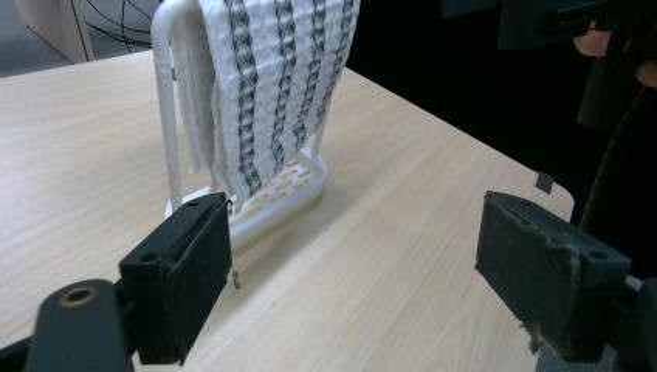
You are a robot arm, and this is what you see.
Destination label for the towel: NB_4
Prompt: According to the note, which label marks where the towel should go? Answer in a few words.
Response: NB_4

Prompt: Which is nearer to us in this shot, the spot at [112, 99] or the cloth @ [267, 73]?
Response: cloth @ [267, 73]

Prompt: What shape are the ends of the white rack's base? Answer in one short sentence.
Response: The ends of the base are rounded.

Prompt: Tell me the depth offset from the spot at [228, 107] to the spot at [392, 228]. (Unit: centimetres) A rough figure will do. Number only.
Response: 16

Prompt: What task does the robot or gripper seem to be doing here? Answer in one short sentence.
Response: It seems to be handling a towel on a small rack, either hanging it up or taking it off.

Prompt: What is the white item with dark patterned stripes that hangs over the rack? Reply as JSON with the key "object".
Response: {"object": "towel"}

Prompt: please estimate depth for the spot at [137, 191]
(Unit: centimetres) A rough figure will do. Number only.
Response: 31

